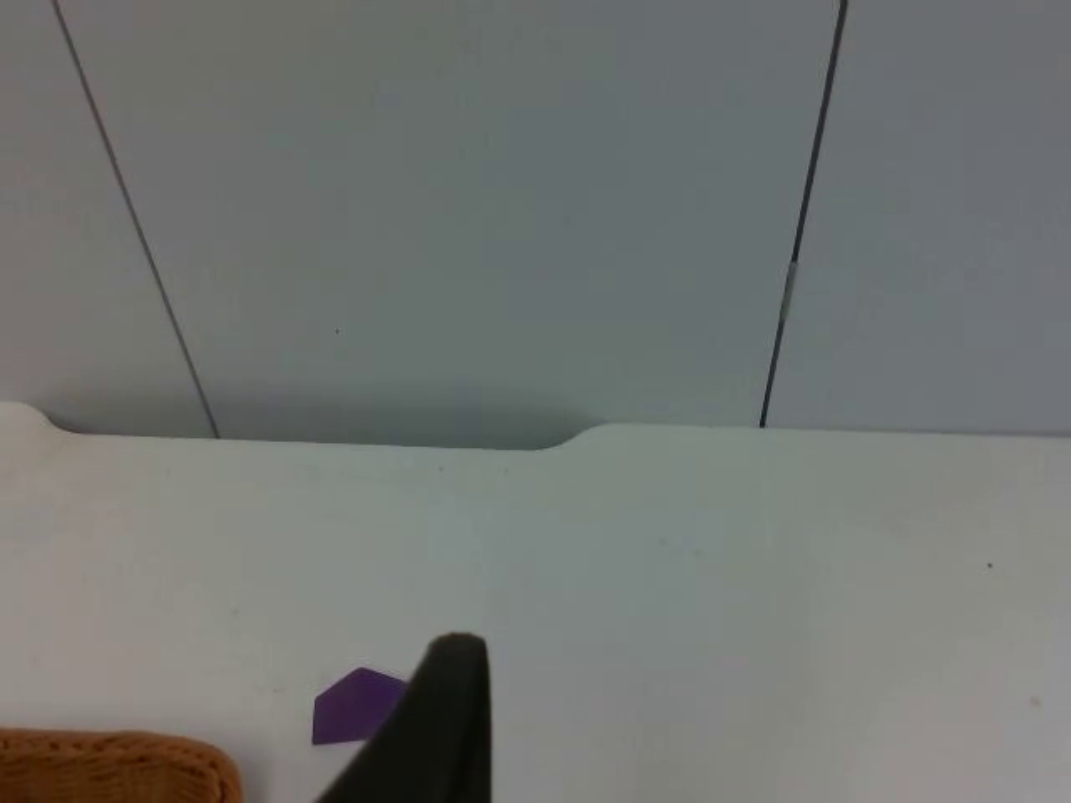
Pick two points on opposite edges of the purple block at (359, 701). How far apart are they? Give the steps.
Real span ~ 4.3 cm
Edges: (359, 668), (359, 740)
Apparent span = 740 - 668 = 72 px
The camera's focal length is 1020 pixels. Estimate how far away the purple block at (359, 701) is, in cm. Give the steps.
Depth = focal length * real span / apparent span = 1020 * 4.3 / 72 = 60.9 cm
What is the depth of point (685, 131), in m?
0.56
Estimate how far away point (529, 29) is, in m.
0.53
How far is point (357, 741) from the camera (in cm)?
56.4
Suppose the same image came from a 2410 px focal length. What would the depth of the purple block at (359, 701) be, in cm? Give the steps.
Depth = focal length * real span / apparent span = 2410 * 4.3 / 72 = 143.9 cm
